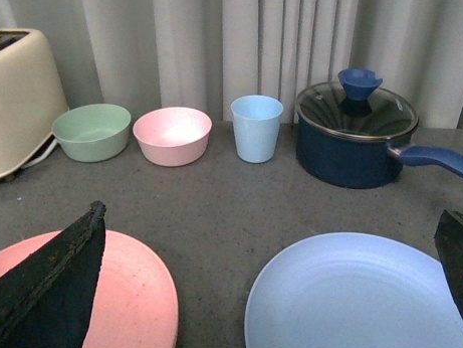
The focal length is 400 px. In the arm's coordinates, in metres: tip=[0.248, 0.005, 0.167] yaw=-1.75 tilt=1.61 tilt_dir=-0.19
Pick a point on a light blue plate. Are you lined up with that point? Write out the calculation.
Light blue plate: at (351, 300)
Where the gripper would land if it went straight down: below the image
Error right in the image ≈ 0.098 m
Error up in the image ≈ 0.187 m
Image right, in the arm's axes = (cos(yaw), sin(yaw)) = (cos(-1.75), sin(-1.75)) = (-0.178, -0.984)
Image up, in the arm's axes = (-sin(yaw), cos(yaw)) = (0.984, -0.178)
Move = error right · image right + error up · image up = 0.098 · (-0.178, -0.984) + 0.187 · (0.984, -0.178) = (0.167, -0.130) m
New position = tip + move = (0.248, 0.005) + (0.167, -0.130) = (0.415, -0.125) m
Distance to move = √(0.167² + (-0.130)²) = 0.212 m
Lined up (within 0.02 m)? 0.212 ≥ 0.02, so no
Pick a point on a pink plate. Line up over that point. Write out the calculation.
Pink plate: at (135, 315)
Where the gripper would land if it went straight down: below the image
Error right in the image ≈ -0.105 m
Error up in the image ≈ 0.165 m
Image right, in the arm's axes = (cos(yaw), sin(yaw)) = (cos(-1.75), sin(-1.75)) = (-0.178, -0.984)
Image up, in the arm's axes = (-sin(yaw), cos(yaw)) = (0.984, -0.178)
Move = error right · image right + error up · image up = -0.105 · (-0.178, -0.984) + 0.165 · (0.984, -0.178) = (0.181, 0.074) m
New position = tip + move = (0.248, 0.005) + (0.181, 0.074) = (0.429, 0.079) m
Distance to move = √(0.181² + 0.074²) = 0.196 m
Lined up before moving (within 0.02 m)? 0.196 ≥ 0.02, so no
